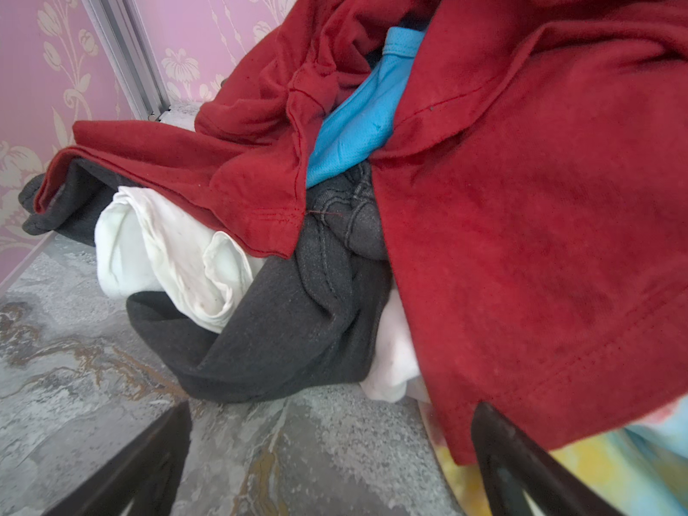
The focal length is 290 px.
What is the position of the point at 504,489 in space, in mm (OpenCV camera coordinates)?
(45, 61, 85)

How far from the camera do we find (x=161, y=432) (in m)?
0.076

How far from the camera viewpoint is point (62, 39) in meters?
0.277

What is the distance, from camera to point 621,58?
0.121 meters

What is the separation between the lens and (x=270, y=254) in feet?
0.507

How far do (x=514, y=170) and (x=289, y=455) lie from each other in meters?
0.157

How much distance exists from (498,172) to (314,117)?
110 mm

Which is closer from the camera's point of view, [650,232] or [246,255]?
[650,232]

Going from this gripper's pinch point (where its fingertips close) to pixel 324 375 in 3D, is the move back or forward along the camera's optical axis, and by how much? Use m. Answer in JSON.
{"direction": "forward", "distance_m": 0.051}

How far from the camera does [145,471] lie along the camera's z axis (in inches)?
2.76

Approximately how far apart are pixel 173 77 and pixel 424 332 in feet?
1.503

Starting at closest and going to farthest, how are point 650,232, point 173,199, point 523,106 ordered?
point 650,232 < point 523,106 < point 173,199

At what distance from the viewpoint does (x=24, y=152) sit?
0.250m

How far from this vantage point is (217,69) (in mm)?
377

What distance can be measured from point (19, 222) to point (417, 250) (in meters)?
0.349

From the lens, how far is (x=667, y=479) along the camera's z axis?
4.44 inches

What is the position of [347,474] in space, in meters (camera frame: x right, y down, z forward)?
(0.001, 0.092, 0.133)

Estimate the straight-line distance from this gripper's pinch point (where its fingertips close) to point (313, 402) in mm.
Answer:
61

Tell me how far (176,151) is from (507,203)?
21.1cm

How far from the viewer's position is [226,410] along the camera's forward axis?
0.146m

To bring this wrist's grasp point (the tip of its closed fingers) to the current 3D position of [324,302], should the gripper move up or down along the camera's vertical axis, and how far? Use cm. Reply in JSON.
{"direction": "up", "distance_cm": 2.9}

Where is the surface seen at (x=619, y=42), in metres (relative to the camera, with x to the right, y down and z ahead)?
(0.112, -0.082, 0.122)

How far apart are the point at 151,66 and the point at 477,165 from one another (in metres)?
0.441

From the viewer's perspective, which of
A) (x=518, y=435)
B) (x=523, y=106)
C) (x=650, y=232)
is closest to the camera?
(x=518, y=435)

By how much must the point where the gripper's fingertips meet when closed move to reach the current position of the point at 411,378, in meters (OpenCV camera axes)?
(0.034, -0.001, 0.032)

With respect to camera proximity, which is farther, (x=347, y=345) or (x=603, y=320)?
(x=347, y=345)

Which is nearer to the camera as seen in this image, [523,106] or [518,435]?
[518,435]
